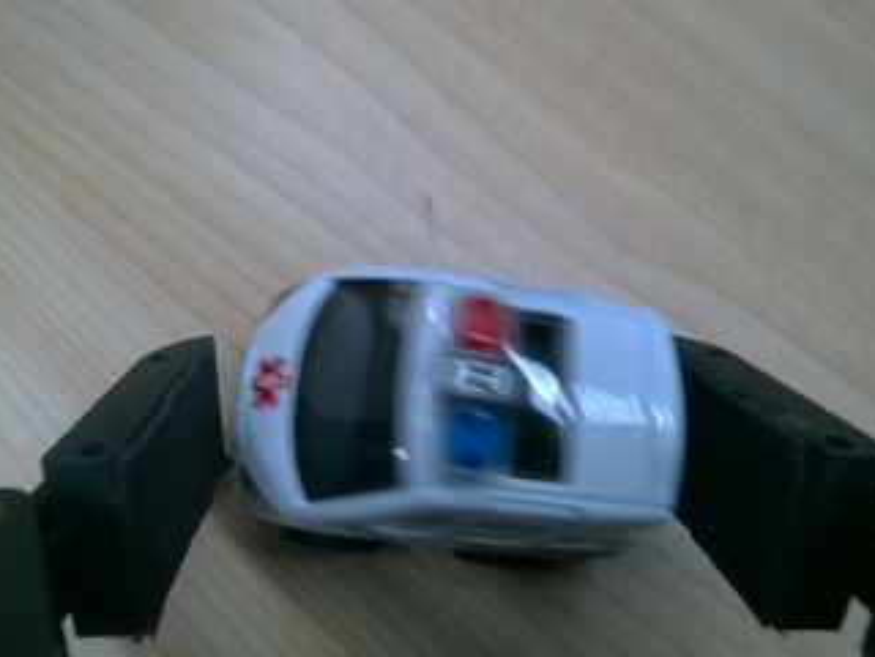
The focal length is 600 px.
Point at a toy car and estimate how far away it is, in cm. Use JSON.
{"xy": [460, 414], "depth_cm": 8.2}
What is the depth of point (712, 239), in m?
0.126
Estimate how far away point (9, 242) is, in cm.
11.3
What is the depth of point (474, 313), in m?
0.074
